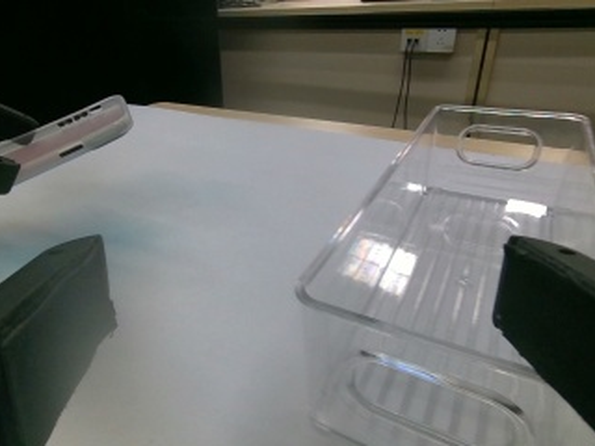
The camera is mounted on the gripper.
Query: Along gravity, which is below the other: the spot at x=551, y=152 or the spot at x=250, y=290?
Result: spot at x=250, y=290
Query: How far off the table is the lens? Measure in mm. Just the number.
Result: 171
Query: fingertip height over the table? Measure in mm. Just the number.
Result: 106
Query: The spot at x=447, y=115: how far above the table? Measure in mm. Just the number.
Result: 64
